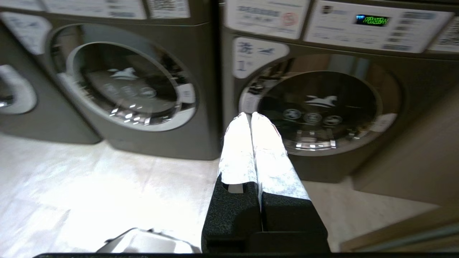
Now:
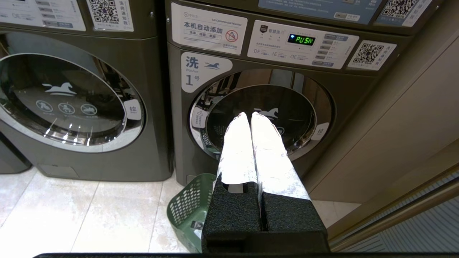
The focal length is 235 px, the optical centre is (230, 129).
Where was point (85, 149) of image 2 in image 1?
[144, 127]
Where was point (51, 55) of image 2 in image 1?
[116, 42]
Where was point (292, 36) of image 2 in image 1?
[361, 16]
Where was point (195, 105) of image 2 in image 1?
[246, 91]
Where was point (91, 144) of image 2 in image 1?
[150, 123]
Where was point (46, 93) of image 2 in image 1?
[111, 78]
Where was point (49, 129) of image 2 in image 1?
[115, 108]
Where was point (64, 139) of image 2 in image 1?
[128, 118]
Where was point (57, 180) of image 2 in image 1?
[122, 152]
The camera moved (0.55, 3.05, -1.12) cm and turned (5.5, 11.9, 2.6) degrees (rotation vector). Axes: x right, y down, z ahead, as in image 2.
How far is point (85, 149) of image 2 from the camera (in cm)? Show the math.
In image 1: (144, 127)
Lens distortion: small
With the camera's turn undone = (144, 127) rotated by (-5.5, -11.9, -2.6) degrees = (83, 156)
Parallax in y = 156 - 149 = 7 px, too small to triangulate
Estimated depth ≈ 99.0 cm
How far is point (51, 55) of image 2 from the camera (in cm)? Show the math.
In image 1: (116, 42)
Lens distortion: small
With the camera's turn undone = (116, 42) rotated by (-5.5, -11.9, -2.6) degrees = (49, 64)
Parallax in y = 64 - 55 = 9 px, too small to triangulate
Estimated depth ≈ 67.1 cm
